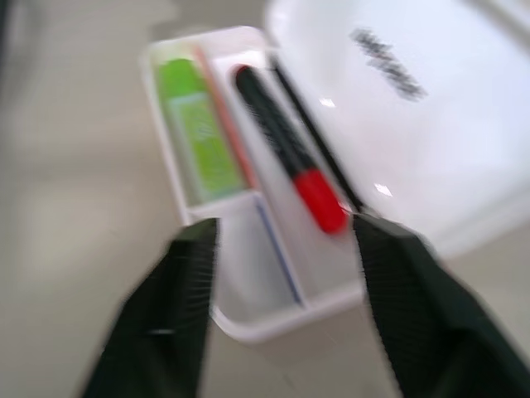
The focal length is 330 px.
What's the grasp width for the red marker at (317, 194) (mm)? A rough figure will do. 16 mm
Compute the depth of the red marker at (317, 194) in camera coordinates. (Unit: mm) A rough figure will do. 169 mm
will need to grip the green marker at (216, 178), how wide is it
(Unit: mm) A rough figure will do. 28 mm
